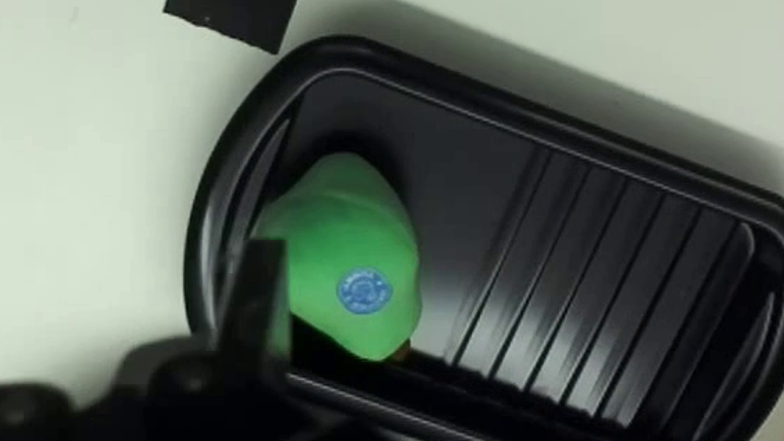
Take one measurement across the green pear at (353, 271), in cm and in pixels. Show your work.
Real span ≈ 8.0 cm
Edge pixels: (305, 175), (394, 353)
Apparent span = √((394 - 305)² + (353 - 175)²) = 199 px
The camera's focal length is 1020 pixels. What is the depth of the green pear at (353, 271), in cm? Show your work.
Depth = focal length × real span / apparent span = 1020 × 8.0 / 199 = 41.0 cm
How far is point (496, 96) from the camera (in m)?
0.399
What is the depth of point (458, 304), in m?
0.447
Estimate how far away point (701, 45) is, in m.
0.422
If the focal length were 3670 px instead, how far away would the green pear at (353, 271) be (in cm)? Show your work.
Depth = focal length × real span / apparent span = 3670 × 8.0 / 199 = 147.5 cm
